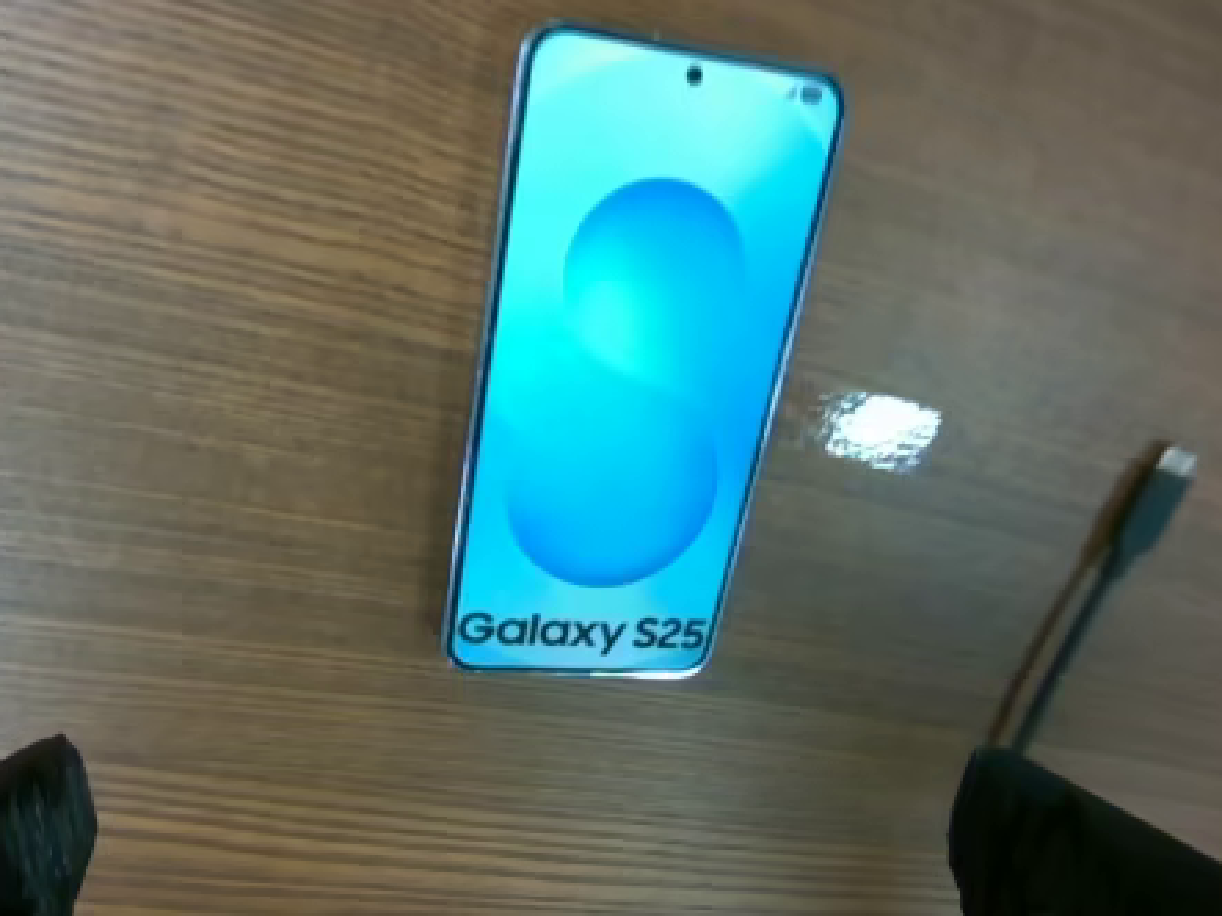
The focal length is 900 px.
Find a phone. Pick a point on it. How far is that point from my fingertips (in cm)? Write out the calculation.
Where the fingertips would meet: at (527, 788), depth ~ 9.5 cm
Phone: at (674, 139), depth ~ 18.0 cm
Ahead = object depth - fingertip depth = 18.0 - 9.5 = 8.5 cm
Right of the fingertips ~ 2.9 cm
Down from the fingertips ~ -10.1 cm
Distance = sqrt(ahead**2 + right**2 + down**2) = sqrt(8.5**2 + 2.9**2 + (-10.1)**2) = 13.5 cm
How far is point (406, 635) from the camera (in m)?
0.220
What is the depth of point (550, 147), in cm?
17.6
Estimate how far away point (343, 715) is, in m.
0.225
